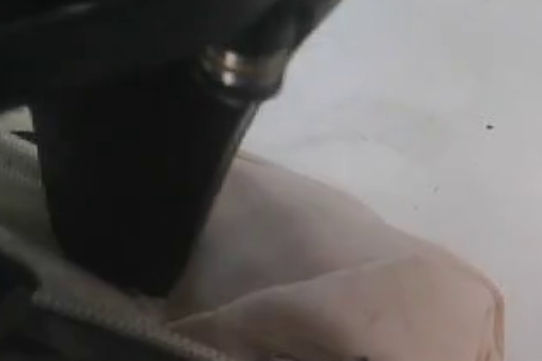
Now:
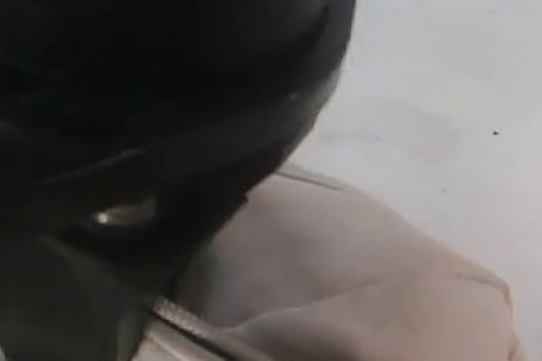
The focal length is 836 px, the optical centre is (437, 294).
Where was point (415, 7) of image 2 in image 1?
[405, 0]
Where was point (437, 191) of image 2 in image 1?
[427, 190]
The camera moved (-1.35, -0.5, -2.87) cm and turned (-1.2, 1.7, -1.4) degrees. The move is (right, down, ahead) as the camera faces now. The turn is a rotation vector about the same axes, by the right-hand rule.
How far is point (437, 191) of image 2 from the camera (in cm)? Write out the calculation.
Same point in image 1: (427, 190)
Lens distortion: small
Corrected for the turn = (427, 190) rotated by (1.2, -1.7, 1.4) degrees = (405, 172)
Parallax in x = 405 - 437 = -32 px
Pixels from centre = 405 - 437 = -32 px
Depth = (focal length × move right - pixels from centre × move ahead) / parallax = (836 × (-1.35) - (-32) × (-2.87)) / (-32) = (-1128.6 - 91.84) / (-32) = -1220.44 / (-32) = 38.1 cm
